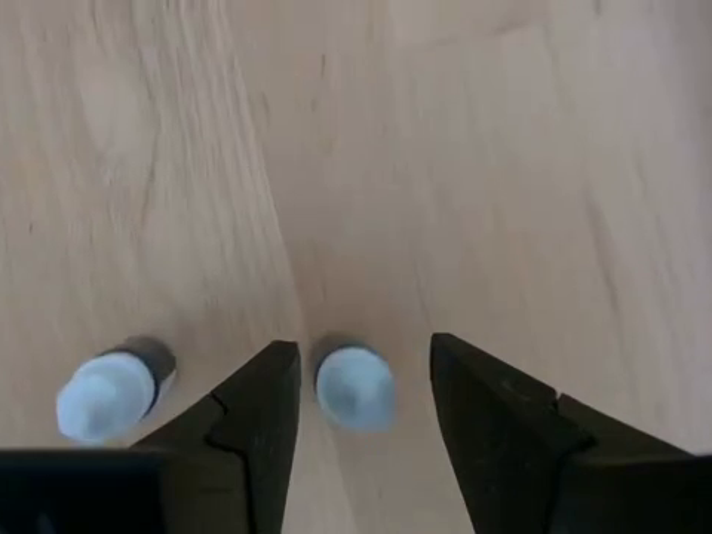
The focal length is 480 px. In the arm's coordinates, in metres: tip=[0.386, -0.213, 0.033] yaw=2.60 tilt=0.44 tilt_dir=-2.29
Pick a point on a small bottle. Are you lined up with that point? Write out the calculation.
Small bottle: pixel (114, 390)
Where the gripper would land: (367, 351)
Error right in the picture ≈ -0.051 m
Error up in the picture ≈ -0.006 m
Picture right, in the arm's axes = (cos(yaw), sin(yaw)) = (cos(2.60), sin(2.60)) = (-0.857, 0.516)
Picture up, in the arm's axes = (-sin(yaw), cos(yaw)) = (-0.516, -0.857)
Move = error right × picture right + error up × picture up = -0.051 × (-0.857, 0.516) + (-0.006) × (-0.516, -0.857) = (0.047, -0.021) m
Target = tip + move = (0.386, -0.213) + (0.047, -0.021) = (0.433, -0.234) m
Distance to move = √(0.047² + (-0.021)²) = 0.051 m
Lined up (within 0.02 m)? 0.051 ≥ 0.02, so no
